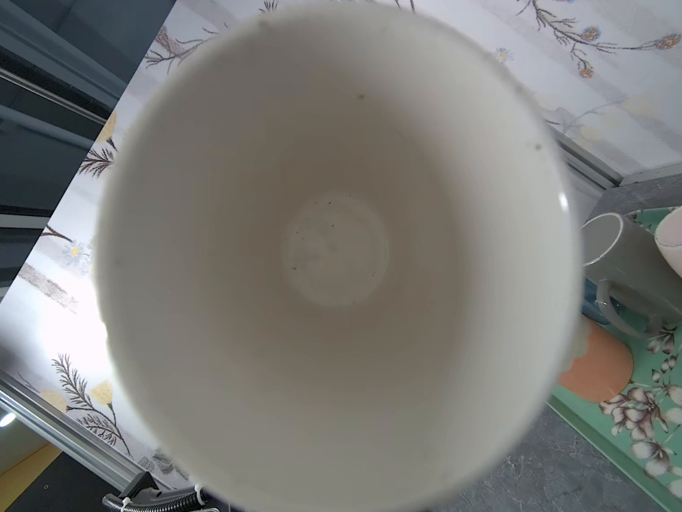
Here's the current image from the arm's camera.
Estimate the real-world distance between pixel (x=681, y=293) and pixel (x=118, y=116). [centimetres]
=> 96.9 centimetres
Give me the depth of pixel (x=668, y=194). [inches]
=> 17.6 inches
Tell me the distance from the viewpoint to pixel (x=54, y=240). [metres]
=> 0.675 metres
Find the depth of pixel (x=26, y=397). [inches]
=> 26.7 inches
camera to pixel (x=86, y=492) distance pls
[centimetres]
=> 76.0 centimetres
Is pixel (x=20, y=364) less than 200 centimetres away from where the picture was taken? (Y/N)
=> Y
